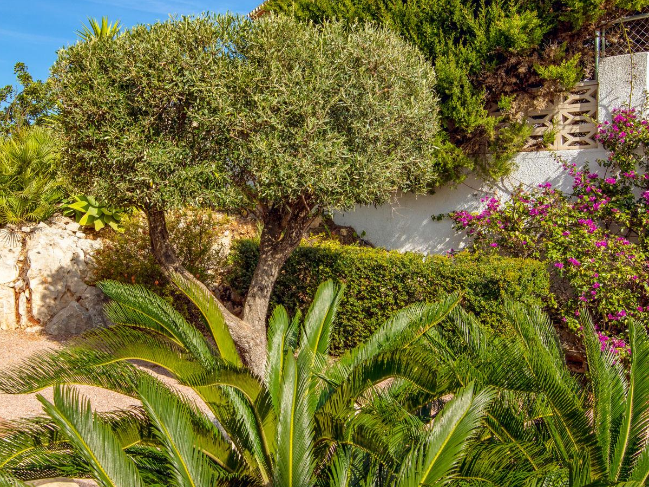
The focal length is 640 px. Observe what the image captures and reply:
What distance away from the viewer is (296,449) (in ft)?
9.39

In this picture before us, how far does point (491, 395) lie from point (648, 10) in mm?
8268

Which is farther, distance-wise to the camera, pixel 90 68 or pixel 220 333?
pixel 90 68

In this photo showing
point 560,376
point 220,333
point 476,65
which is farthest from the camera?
point 476,65

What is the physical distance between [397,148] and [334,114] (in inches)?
33.8

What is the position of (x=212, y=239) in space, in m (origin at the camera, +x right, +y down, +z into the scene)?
(-1.75, -0.08, 9.99)

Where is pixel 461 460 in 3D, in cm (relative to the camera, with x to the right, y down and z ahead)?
(64, 102, 320)

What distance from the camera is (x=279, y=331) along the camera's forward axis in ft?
13.4

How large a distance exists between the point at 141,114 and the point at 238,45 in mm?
1188

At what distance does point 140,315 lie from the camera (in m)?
4.47

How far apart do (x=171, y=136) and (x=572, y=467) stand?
4382mm

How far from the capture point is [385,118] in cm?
661

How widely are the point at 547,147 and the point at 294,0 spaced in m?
4.66

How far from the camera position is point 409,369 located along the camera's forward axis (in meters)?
3.94

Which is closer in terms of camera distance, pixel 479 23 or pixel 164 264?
pixel 164 264

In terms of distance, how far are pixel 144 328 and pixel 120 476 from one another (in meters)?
2.20

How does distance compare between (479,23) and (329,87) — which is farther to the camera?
(479,23)

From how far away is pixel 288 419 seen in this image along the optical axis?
115 inches

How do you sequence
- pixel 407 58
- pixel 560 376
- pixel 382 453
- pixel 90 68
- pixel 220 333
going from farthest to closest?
1. pixel 407 58
2. pixel 90 68
3. pixel 220 333
4. pixel 560 376
5. pixel 382 453

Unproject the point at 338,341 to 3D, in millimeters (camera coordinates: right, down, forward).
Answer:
(164, 1230, 8316)

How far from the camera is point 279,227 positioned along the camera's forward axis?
281 inches

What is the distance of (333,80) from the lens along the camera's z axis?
6204mm

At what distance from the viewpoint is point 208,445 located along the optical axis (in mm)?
3424
